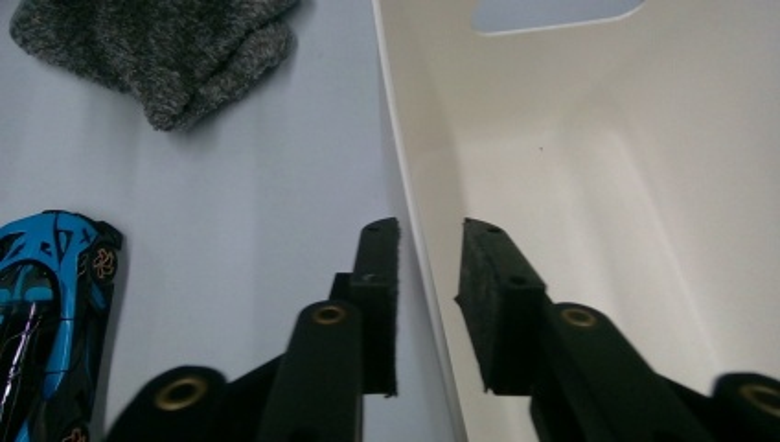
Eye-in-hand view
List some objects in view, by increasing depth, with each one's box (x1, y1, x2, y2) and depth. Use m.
1. blue toy car: [0, 210, 121, 442]; 0.207 m
2. white plastic bin: [0, 0, 453, 442]; 0.241 m
3. dark gray cloth: [11, 0, 296, 131]; 0.245 m
4. white plastic bin: [375, 0, 780, 442]; 0.250 m

